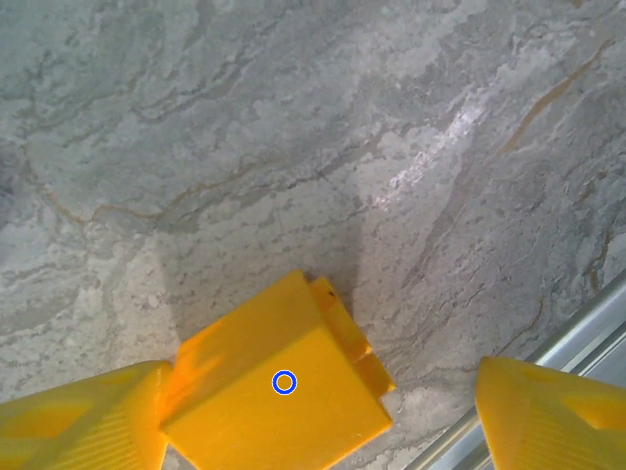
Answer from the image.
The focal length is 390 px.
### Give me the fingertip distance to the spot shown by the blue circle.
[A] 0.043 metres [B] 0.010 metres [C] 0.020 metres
[C] 0.020 metres

